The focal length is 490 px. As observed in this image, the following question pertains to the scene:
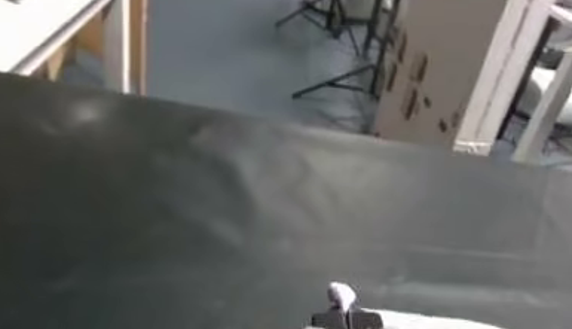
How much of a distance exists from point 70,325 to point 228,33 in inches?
116.19

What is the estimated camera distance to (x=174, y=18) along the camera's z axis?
3084 millimetres

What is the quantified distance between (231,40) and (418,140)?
5.659 ft

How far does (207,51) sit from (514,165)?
2452 millimetres

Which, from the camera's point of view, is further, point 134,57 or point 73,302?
point 134,57

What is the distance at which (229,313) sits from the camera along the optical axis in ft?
0.89

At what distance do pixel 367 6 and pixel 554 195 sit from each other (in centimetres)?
334.3

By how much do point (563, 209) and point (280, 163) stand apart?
0.26 meters

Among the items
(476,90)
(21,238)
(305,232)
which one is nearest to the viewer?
(21,238)

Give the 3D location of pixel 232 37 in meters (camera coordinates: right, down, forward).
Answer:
(-0.311, -0.743, 3.008)

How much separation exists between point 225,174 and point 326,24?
128.11 inches

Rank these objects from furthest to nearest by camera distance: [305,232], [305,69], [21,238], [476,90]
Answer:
[305,69], [476,90], [305,232], [21,238]

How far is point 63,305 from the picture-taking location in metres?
0.26

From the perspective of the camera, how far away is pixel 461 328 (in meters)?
0.28

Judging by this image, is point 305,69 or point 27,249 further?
point 305,69

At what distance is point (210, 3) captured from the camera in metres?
3.46

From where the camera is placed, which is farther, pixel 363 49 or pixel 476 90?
pixel 363 49

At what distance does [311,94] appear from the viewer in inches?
99.97

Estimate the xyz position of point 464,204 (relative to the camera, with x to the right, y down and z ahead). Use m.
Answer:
(0.152, 0.034, 0.402)

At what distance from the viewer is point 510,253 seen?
35.7 centimetres

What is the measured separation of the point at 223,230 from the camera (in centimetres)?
32.8

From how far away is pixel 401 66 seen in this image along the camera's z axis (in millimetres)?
1761

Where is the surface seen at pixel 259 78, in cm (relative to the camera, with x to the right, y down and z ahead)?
(-13.2, -43.9, 258.7)
